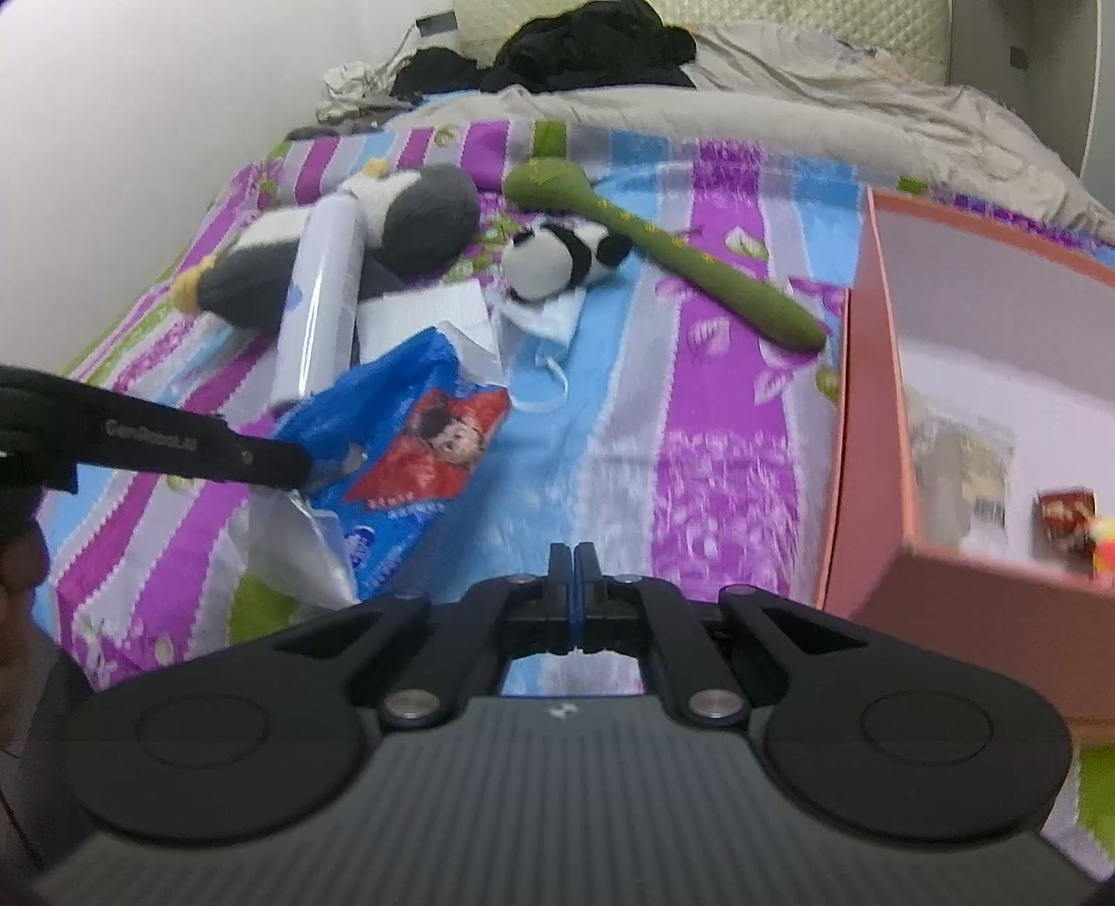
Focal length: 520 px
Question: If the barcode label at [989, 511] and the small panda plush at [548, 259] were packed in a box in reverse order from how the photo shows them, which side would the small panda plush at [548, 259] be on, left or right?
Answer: Right

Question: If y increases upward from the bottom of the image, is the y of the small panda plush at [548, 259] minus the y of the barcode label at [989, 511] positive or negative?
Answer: Positive

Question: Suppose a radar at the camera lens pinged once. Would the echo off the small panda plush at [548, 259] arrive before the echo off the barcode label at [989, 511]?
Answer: No

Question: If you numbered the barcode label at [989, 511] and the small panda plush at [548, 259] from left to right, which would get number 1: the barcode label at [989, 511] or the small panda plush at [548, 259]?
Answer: The small panda plush

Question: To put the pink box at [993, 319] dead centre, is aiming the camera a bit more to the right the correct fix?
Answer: Yes

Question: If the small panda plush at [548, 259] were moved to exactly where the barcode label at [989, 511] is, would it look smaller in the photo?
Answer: No

